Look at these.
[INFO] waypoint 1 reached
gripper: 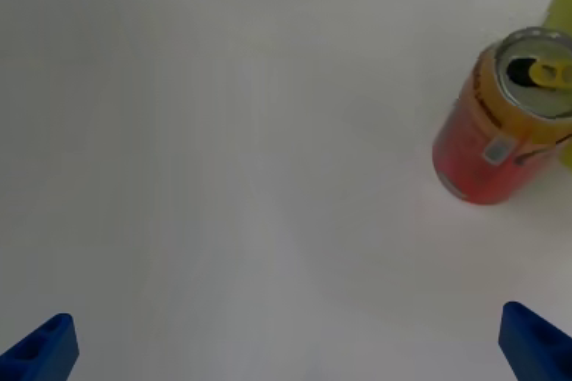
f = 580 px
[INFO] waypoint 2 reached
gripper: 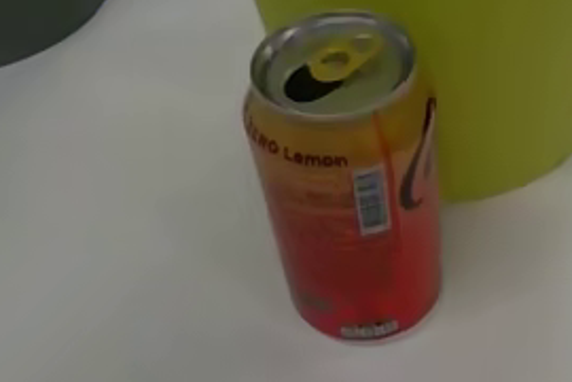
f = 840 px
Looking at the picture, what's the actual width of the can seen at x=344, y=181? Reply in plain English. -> Maybe 2.4 inches.
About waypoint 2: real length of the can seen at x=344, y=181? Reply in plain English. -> About 4.9 inches.
